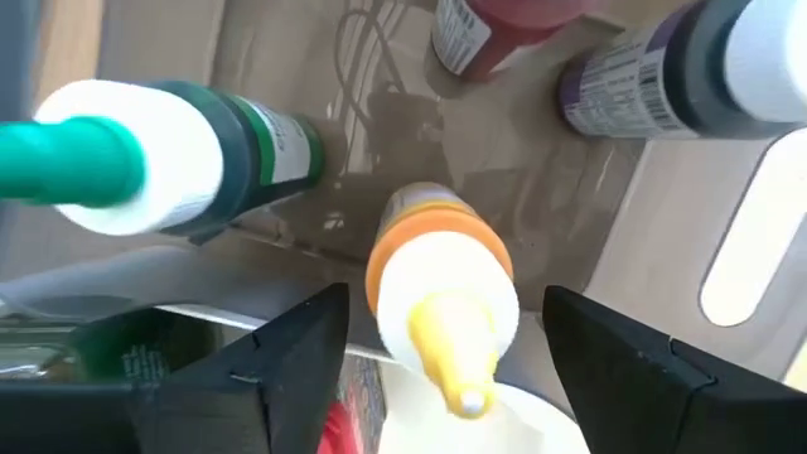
Q: Leave the rightmost of the two items and take the other. Which one gets taken, the white cap at pixel 772,58 or the teal cap at pixel 140,157?
A: The teal cap
Q: Turned a quarter turn clockwise, would the white cap at pixel 772,58 sit above the teal cap at pixel 140,157 in the picture?
A: No
Q: If the image were displayed upside down on a monitor, which of the teal cap at pixel 140,157 or the white cap at pixel 772,58 would a viewer see further up the screen?
A: The teal cap
